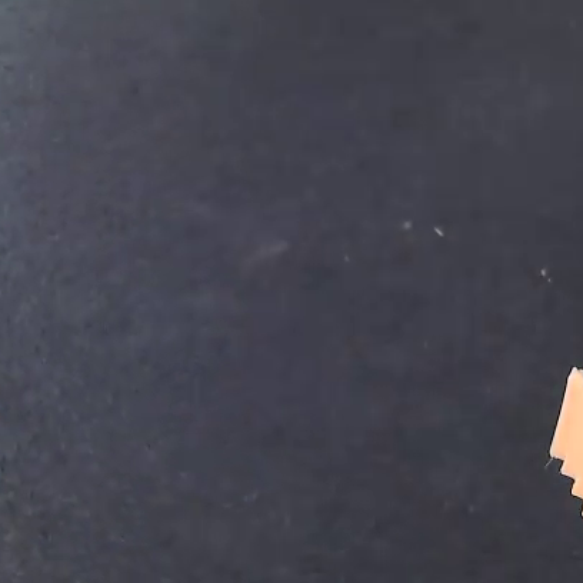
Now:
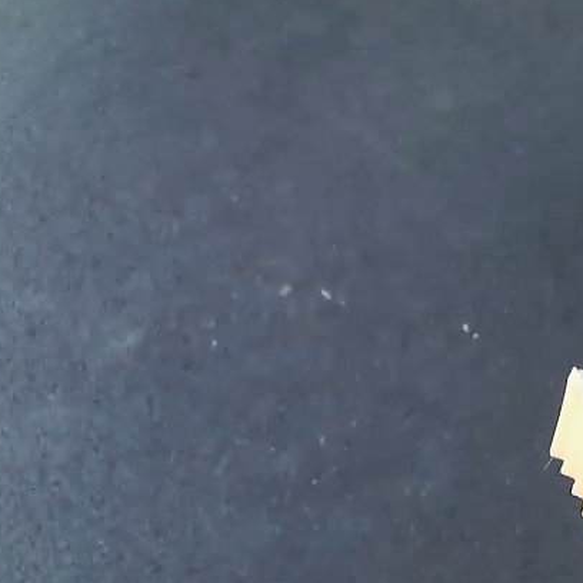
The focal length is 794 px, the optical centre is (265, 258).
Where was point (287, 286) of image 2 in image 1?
[408, 223]
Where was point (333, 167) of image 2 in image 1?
[448, 139]
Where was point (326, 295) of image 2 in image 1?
[439, 232]
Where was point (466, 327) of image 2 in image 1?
[543, 272]
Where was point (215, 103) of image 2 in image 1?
[355, 75]
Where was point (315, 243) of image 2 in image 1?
[430, 194]
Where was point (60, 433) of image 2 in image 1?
[207, 321]
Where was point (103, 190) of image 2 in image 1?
[258, 131]
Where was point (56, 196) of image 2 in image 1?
[216, 130]
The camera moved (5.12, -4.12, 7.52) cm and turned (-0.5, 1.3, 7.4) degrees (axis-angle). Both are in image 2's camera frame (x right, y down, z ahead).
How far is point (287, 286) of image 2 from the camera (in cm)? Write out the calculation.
Same point in image 1: (408, 223)
Lens distortion: small
Corrected for the turn = (408, 223) rotated by (0.5, -1.3, -7.4) degrees = (383, 199)
Shift in x = 383 - 287 = 96 px
Pixels from centre = 383 - 265 = 118 px
Depth = (focal length × move right - pixels from centre × move ahead) / shift = (794 × 5.12 - 118 × 7.52) / 96 = (4065.28 - 887.36) / 96 = 3177.92 / 96 = 33.1 cm
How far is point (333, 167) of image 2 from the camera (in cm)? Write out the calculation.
Same point in image 1: (448, 139)
Lens distortion: too large to triangulate
Estimated depth ≈ 34.9 cm
